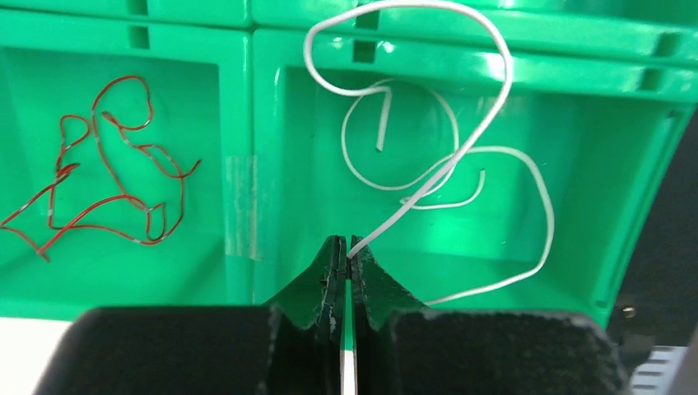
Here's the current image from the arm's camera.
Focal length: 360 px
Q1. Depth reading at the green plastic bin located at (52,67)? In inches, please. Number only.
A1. 7.4

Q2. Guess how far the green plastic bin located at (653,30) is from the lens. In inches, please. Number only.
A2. 4.0

